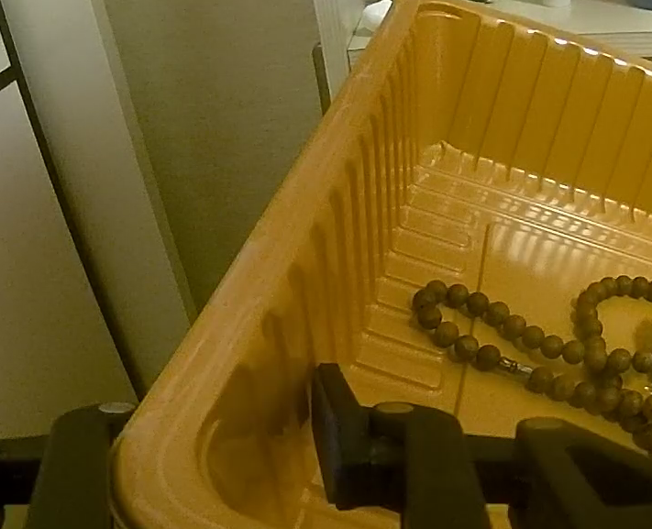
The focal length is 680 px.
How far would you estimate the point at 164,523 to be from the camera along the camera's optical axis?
9.3 centimetres

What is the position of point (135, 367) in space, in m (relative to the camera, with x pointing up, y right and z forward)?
(-0.089, -0.161, 0.561)

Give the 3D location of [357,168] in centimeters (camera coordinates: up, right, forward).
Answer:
(2.7, 0.9, 19.1)

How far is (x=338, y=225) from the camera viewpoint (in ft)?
0.583

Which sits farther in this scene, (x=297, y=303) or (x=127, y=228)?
(x=127, y=228)

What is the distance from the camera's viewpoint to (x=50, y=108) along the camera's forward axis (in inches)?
16.46

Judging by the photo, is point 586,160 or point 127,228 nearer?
point 586,160

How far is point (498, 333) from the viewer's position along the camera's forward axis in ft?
0.764

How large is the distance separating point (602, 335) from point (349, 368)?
98mm

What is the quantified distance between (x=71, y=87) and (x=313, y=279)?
320 mm

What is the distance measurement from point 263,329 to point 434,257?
0.137 m

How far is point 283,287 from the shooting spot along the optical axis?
142 mm

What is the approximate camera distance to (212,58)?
0.435 m

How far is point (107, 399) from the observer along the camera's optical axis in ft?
1.696

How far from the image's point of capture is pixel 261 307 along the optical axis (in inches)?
5.27

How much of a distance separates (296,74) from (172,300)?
0.197 metres

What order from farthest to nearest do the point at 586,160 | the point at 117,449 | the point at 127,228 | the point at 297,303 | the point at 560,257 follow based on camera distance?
the point at 127,228
the point at 586,160
the point at 560,257
the point at 297,303
the point at 117,449
